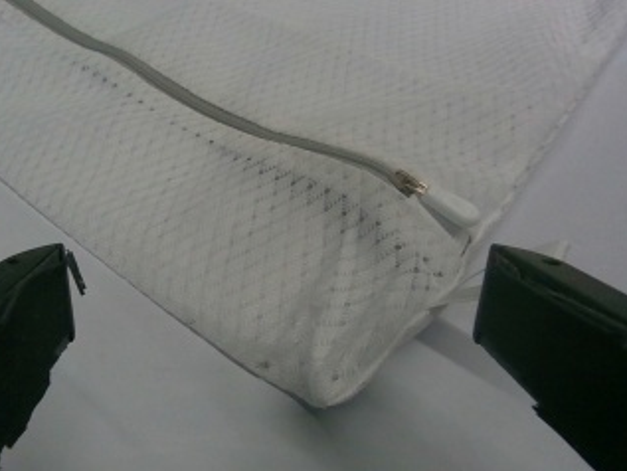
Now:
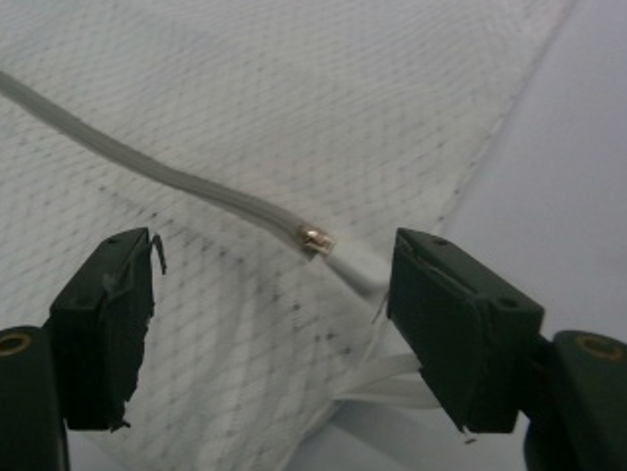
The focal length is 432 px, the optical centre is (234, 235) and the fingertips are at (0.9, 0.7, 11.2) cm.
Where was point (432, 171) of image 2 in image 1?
[506, 149]
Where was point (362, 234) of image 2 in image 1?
[449, 186]
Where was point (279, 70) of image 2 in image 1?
[366, 65]
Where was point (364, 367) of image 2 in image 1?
[455, 289]
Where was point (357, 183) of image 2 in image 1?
[440, 152]
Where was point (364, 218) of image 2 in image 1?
[449, 176]
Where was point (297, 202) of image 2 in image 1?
[391, 158]
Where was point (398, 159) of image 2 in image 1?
[476, 137]
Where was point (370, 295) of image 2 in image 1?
[458, 233]
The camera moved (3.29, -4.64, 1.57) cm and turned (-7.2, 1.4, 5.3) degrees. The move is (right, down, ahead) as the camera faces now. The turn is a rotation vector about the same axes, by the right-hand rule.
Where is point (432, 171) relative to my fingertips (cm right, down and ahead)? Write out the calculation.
Match in image 1: (506, 149)
Lens distortion: small
Corrected for the turn = (506, 149) rotated by (7.2, -1.4, -5.3) degrees = (489, 67)
Shift in y = 67 - 171 = -104 px
Pixels from centre = 67 - 235 = -168 px
Depth = (focal length × move down - pixels from centre × move ahead) / shift = (432 × (-4.64) - (-168) × 1.57) / (-104) = (-2004.48 - (-263.76)) / (-104) = -1740.72 / (-104) = 16.7 cm
Right of the camera = (x - centre x) × depth / focal length = (432 - 234) × 16.7 / 432 = 7.7 cm
Down from the camera = (y - centre y) × depth / focal length = (171 - 235) × 16.7 / 432 = -2.5 cm
Offset = (right, down, depth) - fingertips = (7.7, -2.5, 16.7) - (0.9, 0.7, 11.2) = (6.8, -3.2, 5.5) cm
Is that point where the fingertips would close? no
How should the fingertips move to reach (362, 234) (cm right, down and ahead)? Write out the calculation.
Match in image 1: (449, 186)
Lens distortion: small
Corrected for the turn = (449, 186) rotated by (7.2, -1.4, -5.3) degrees = (433, 111)
Shift in y = 111 - 234 = -123 px
Pixels from centre = 111 - 235 = -124 px
Depth = (focal length × move down - pixels from centre × move ahead) / shift = (432 × (-4.64) - (-124) × 1.57) / (-123) = (-2004.48 - (-194.68)) / (-123) = -1809.8 / (-123) = 14.7 cm
Right of the camera = (x - centre x) × depth / focal length = (362 - 234) × 14.7 / 432 = 4.4 cm
Down from the camera = (y - centre y) × depth / focal length = (234 - 235) × 14.7 / 432 = 0.0 cm
Offset = (right, down, depth) - fingertips = (4.4, 0.0, 14.7) - (0.9, 0.7, 11.2) = (3.5, -0.7, 3.5) cm
Is that point where the fingertips would close? no
